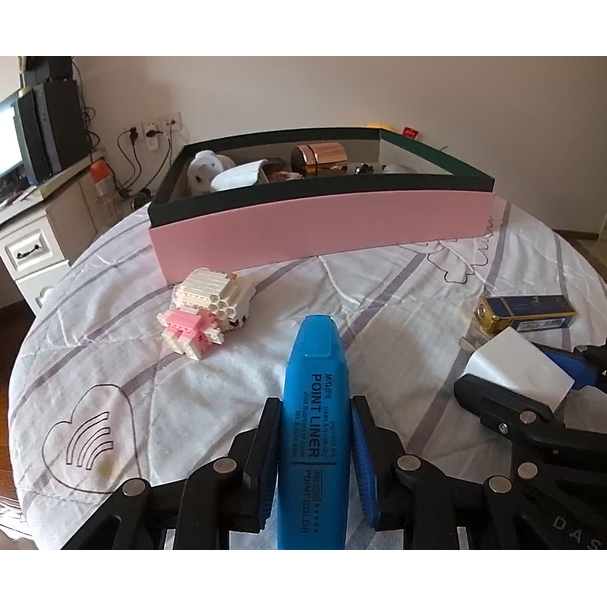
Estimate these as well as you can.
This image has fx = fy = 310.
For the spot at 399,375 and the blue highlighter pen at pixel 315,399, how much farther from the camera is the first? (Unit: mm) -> Around 34 mm.
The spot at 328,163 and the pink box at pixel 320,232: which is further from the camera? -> The spot at 328,163.
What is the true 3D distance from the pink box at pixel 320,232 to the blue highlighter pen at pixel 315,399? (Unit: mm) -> Around 136 mm.
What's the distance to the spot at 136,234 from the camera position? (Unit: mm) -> Around 267 mm.
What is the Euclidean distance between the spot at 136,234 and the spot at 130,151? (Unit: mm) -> Around 1122 mm.
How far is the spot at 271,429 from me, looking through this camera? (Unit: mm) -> Around 93 mm.
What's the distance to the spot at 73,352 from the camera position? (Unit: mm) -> Around 153 mm.
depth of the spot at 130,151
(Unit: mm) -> Around 1039 mm.
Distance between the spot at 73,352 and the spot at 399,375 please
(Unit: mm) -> Around 194 mm.
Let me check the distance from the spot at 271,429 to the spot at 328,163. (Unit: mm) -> Around 295 mm.
